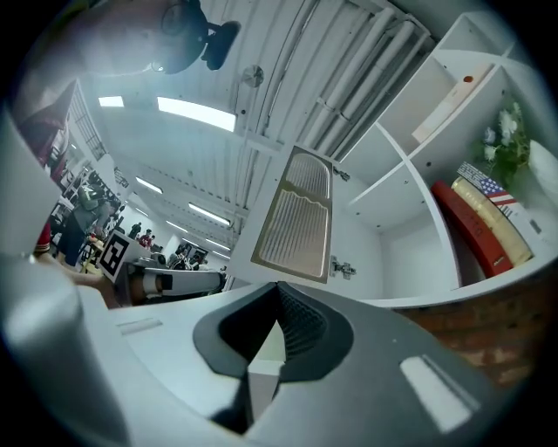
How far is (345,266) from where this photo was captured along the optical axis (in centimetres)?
37.1

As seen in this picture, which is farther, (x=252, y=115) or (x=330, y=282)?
(x=252, y=115)

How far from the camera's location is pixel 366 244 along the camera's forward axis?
0.44 metres

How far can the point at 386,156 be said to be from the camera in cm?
48.7

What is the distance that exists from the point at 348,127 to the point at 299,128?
0.65m

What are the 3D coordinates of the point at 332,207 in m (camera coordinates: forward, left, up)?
(0.464, -0.195, 0.045)

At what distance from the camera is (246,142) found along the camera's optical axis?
1480 millimetres

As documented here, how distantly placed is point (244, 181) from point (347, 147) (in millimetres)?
1842

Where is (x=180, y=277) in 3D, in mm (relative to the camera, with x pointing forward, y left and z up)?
(139, 129, -75)

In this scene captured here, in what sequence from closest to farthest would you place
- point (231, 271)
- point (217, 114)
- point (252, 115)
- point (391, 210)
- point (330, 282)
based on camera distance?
1. point (231, 271)
2. point (330, 282)
3. point (391, 210)
4. point (217, 114)
5. point (252, 115)

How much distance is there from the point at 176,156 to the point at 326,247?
3.23m

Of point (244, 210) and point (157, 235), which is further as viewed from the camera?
point (157, 235)

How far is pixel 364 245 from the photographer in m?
0.43

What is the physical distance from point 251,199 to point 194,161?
1402 mm

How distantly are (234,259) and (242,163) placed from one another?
2091mm

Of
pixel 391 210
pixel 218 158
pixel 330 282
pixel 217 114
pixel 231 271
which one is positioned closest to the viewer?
pixel 231 271

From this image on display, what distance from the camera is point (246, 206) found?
121.76 inches

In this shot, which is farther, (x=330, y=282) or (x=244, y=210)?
(x=244, y=210)

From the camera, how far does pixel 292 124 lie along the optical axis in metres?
1.36

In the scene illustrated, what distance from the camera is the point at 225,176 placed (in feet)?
7.89

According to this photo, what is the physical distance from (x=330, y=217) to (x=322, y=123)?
985mm

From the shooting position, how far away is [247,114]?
4.421 feet

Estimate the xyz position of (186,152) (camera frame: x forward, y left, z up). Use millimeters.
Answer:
(2047, 1784, 1285)
